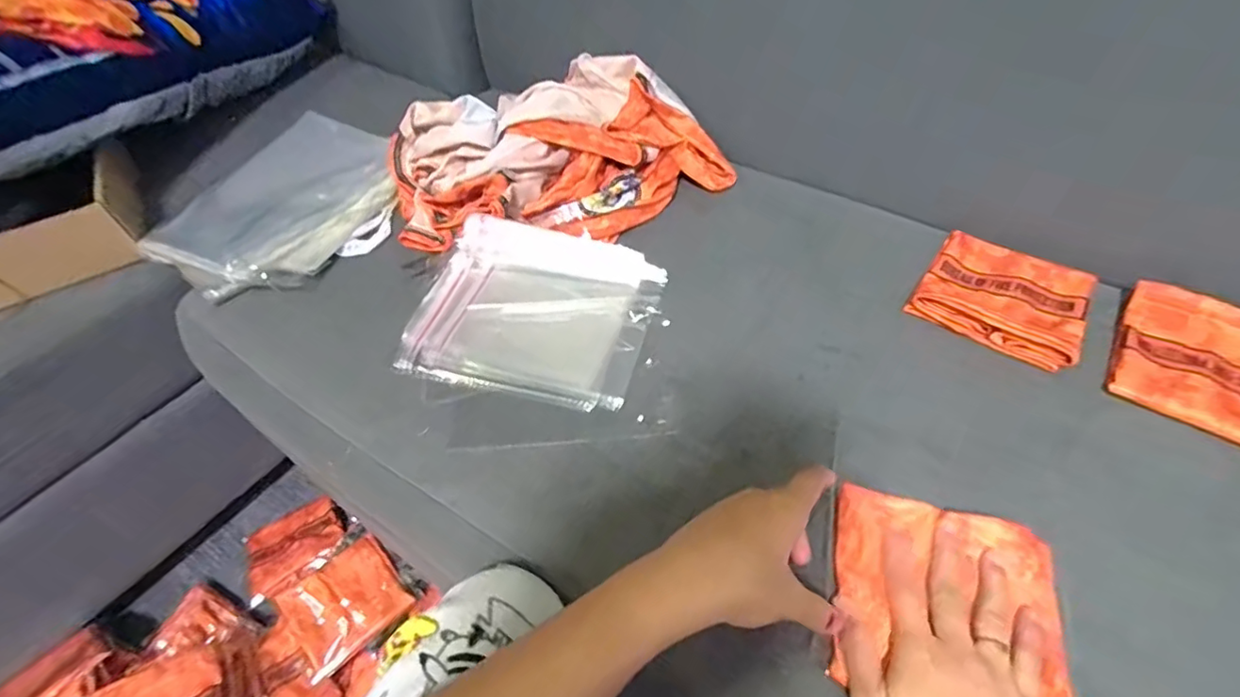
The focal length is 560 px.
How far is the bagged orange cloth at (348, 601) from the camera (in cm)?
69.6
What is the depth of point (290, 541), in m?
0.748
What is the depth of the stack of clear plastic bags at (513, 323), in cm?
50.1
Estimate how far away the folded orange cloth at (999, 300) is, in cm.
47.7
